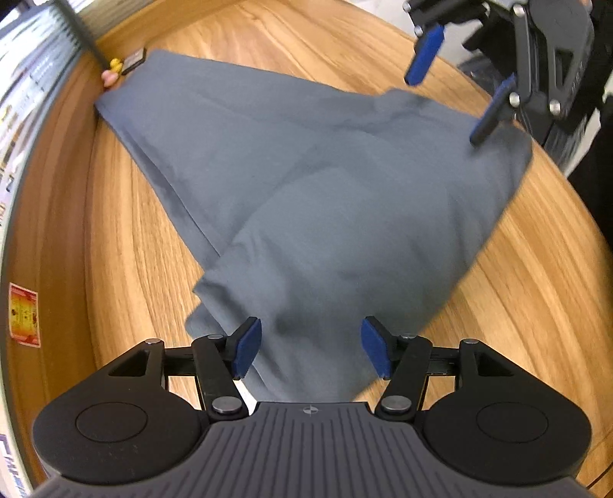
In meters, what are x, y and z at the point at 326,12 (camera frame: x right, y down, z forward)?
(0.029, -0.454, 0.383)

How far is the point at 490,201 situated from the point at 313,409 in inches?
8.34

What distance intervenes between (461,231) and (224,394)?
0.625 ft

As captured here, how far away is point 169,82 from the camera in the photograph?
0.371 m

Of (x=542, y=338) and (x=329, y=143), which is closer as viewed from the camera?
(x=542, y=338)

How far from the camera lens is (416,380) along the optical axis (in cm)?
7.1

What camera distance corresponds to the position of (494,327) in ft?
0.550

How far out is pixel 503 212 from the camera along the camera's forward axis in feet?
0.643

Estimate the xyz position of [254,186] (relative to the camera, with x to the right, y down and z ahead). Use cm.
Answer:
(-4.9, -6.1, 24.1)

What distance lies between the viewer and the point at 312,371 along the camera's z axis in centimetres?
17.8

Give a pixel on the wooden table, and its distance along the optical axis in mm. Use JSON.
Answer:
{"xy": [134, 238], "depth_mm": 261}

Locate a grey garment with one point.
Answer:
(306,172)

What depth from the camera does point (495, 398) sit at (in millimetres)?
55

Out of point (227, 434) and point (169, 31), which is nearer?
point (227, 434)

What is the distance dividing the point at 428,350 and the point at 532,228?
0.187 meters

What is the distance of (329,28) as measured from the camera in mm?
347

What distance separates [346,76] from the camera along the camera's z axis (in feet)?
0.930

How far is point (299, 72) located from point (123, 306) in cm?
33.5

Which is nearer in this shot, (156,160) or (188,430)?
(188,430)
